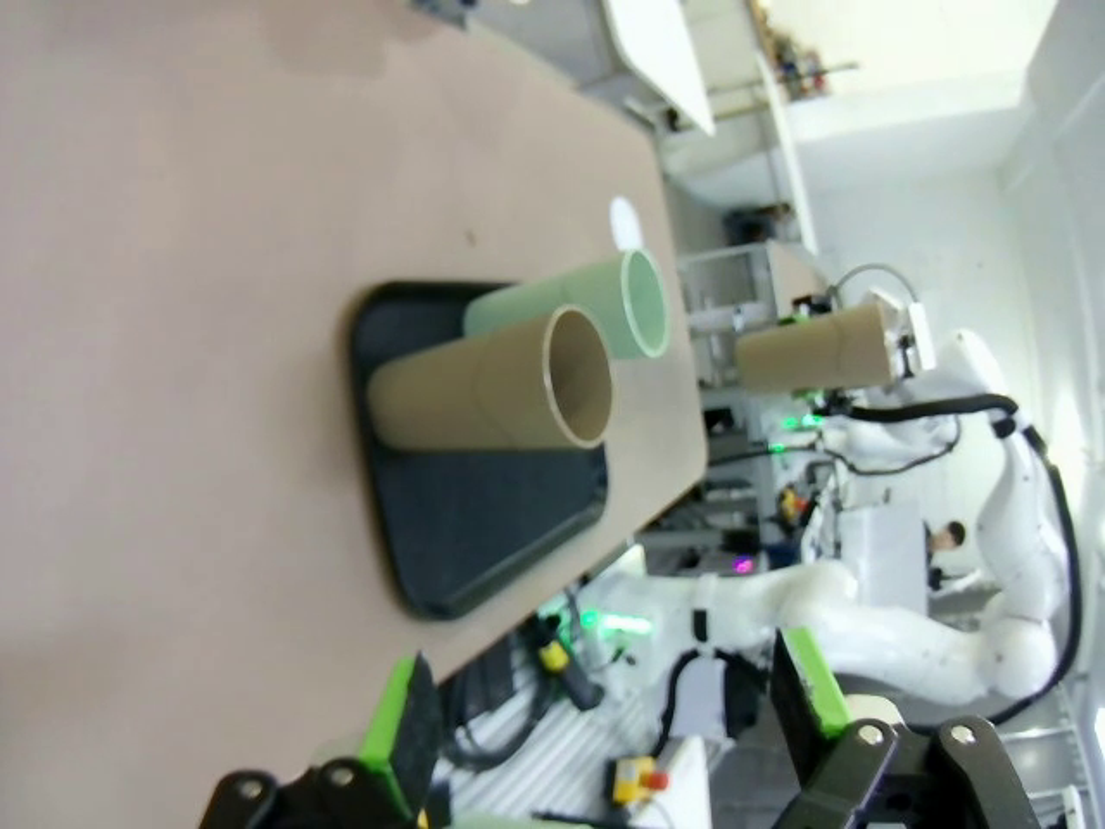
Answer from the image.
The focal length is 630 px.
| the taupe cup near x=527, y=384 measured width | 7.2 cm |
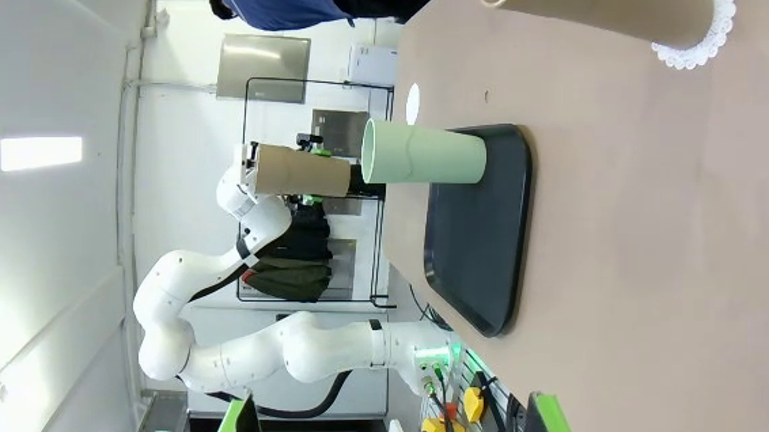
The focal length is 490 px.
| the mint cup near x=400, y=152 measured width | 7.1 cm |
